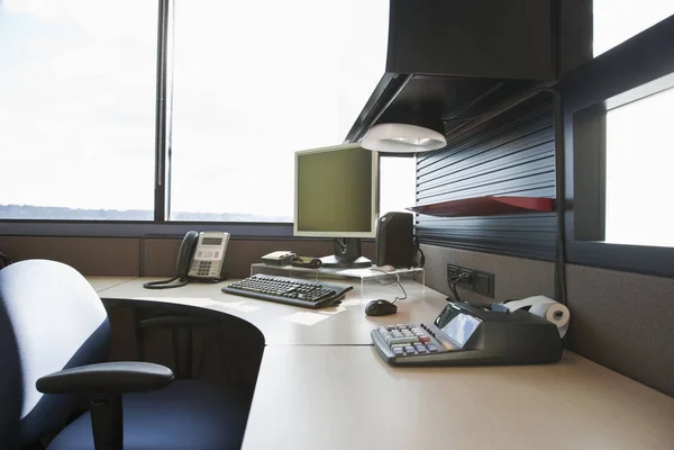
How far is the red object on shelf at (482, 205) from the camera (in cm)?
89.5
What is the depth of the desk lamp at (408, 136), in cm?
125.4
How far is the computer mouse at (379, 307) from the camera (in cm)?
108.5
